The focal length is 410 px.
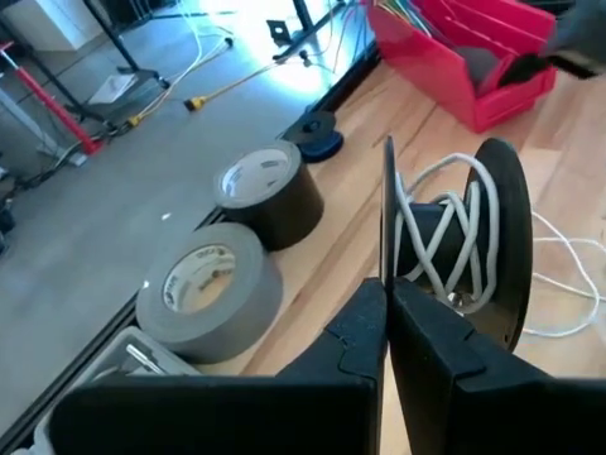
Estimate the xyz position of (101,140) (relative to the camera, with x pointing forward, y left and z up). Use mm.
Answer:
(2974, 1396, 602)

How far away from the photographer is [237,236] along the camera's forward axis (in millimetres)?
426

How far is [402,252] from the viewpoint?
0.398 feet

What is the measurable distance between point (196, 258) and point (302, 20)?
9.568 ft

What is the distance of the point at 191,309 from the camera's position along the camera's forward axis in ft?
1.444

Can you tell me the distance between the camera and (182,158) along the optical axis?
2.455 metres

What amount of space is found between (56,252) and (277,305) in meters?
2.255

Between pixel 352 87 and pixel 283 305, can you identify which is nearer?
pixel 283 305

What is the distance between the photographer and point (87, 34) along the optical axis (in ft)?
12.055

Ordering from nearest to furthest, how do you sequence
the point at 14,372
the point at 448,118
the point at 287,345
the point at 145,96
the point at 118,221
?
the point at 287,345, the point at 448,118, the point at 14,372, the point at 118,221, the point at 145,96

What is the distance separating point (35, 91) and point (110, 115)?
0.462 metres

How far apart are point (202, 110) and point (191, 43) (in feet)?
4.097

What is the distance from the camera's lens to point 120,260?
2.017m

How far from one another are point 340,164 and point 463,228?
41.3 centimetres

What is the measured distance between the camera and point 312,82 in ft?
8.299

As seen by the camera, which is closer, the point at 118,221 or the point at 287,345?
the point at 287,345

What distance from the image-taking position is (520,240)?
11.1 cm

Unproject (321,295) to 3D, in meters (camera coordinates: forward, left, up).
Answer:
(0.403, -0.019, -0.067)

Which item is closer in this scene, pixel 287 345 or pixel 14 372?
pixel 287 345

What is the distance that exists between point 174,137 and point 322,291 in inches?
98.18

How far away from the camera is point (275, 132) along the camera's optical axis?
2.290 meters

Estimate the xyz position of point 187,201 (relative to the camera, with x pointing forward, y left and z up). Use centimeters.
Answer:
(214.9, 58.5, 13.1)

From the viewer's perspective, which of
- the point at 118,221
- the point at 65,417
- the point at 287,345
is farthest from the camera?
the point at 118,221
